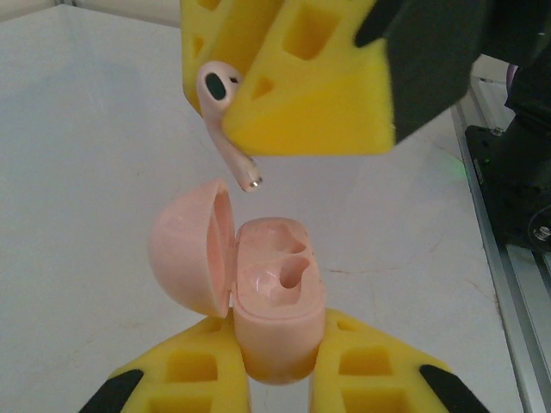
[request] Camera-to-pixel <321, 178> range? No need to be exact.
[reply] Close to 33 centimetres.
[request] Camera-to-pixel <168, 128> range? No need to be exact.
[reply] Close to 37 centimetres.
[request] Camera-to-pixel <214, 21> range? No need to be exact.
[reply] Close to 8 centimetres.
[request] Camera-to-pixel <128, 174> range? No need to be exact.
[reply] Close to 31 centimetres.
